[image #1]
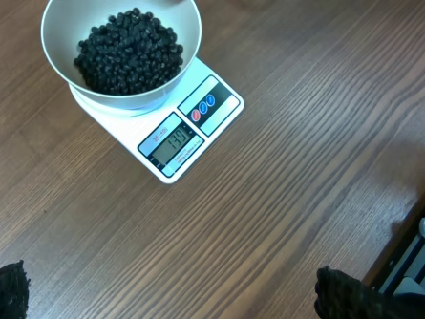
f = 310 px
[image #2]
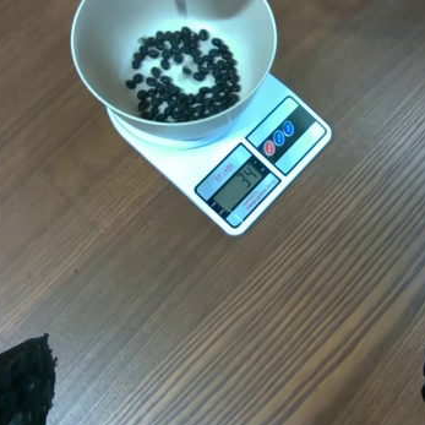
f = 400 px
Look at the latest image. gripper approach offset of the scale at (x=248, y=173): 29.4 cm
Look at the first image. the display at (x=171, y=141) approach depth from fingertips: 28.9 cm
